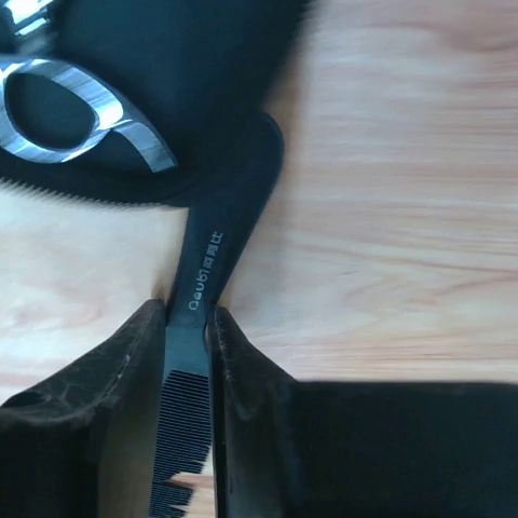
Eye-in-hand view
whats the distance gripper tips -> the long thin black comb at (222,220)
Approximately 3.7 centimeters.
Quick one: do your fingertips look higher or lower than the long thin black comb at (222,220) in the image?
Lower.
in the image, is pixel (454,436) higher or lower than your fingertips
Lower.
